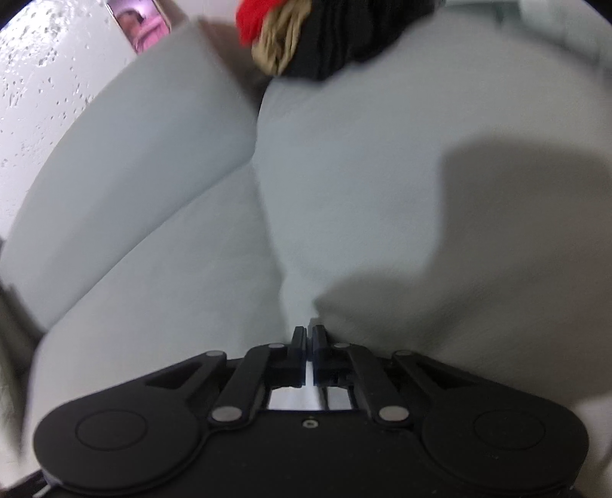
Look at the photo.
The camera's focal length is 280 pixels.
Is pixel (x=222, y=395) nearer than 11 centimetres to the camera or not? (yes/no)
Yes
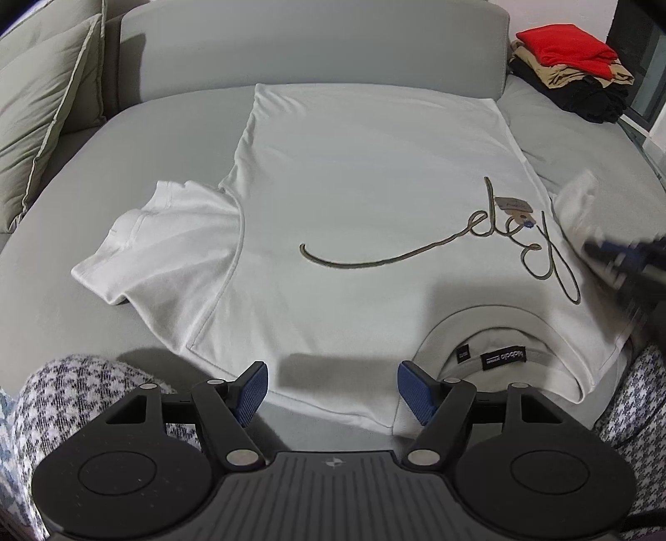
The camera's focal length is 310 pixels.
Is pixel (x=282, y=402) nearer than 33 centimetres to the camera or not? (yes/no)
Yes
